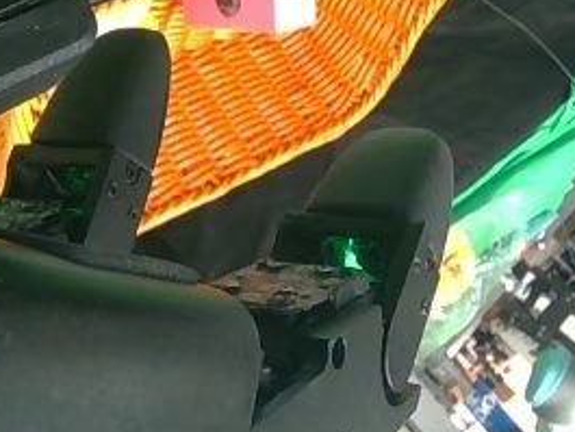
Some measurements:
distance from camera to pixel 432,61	1.042 m
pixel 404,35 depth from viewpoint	0.526 m
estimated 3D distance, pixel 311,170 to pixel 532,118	0.278 m
